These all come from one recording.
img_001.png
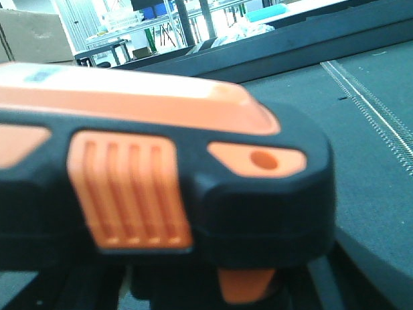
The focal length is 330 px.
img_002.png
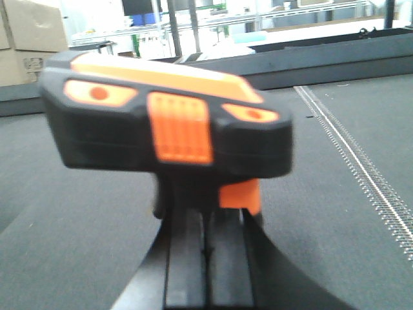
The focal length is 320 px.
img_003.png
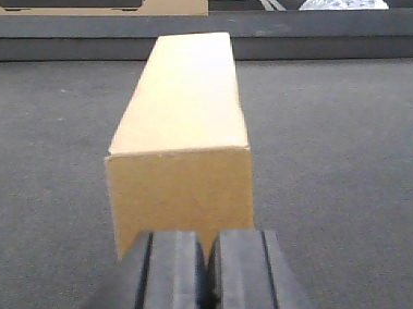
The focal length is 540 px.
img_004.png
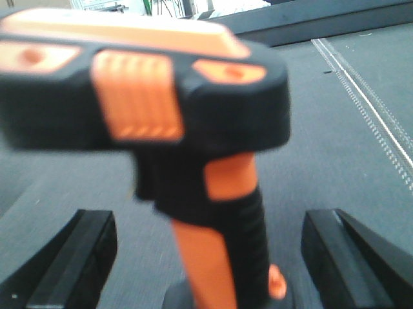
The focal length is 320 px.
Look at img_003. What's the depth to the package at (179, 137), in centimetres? approximately 21 centimetres
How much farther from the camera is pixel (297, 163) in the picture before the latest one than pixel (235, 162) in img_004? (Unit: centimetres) 44 centimetres
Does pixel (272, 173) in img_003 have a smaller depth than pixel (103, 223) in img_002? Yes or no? no
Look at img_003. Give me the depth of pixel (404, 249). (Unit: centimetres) approximately 41 centimetres
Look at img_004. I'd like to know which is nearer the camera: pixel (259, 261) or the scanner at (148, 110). the scanner at (148, 110)
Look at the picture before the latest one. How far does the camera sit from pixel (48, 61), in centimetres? approximately 91 centimetres
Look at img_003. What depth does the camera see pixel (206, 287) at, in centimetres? approximately 10 centimetres
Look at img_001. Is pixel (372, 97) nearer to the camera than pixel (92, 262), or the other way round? pixel (92, 262)
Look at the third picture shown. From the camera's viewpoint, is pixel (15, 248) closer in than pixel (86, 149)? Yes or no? yes
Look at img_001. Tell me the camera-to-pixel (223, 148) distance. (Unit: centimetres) approximately 6 centimetres
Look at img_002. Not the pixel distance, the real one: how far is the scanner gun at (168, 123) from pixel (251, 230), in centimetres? approximately 4 centimetres
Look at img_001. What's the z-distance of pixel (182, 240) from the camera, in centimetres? approximately 7 centimetres
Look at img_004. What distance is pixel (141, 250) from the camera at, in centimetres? approximately 26 centimetres
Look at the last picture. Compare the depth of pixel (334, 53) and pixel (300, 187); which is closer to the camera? pixel (300, 187)
